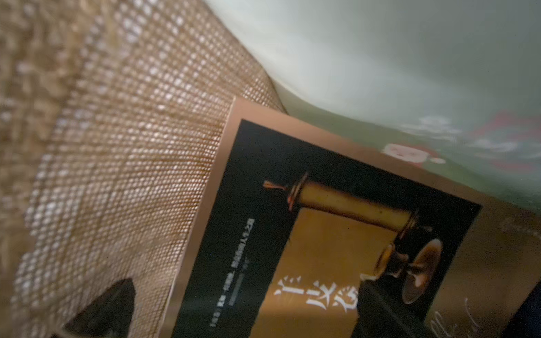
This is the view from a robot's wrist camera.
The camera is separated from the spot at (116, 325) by eight centimetres.
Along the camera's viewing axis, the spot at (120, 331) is eight centimetres out.
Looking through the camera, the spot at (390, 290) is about thirteen centimetres away.
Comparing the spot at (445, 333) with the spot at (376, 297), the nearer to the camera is the spot at (376, 297).
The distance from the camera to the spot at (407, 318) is eight centimetres.
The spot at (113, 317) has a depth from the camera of seven centimetres.
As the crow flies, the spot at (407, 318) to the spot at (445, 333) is ten centimetres.
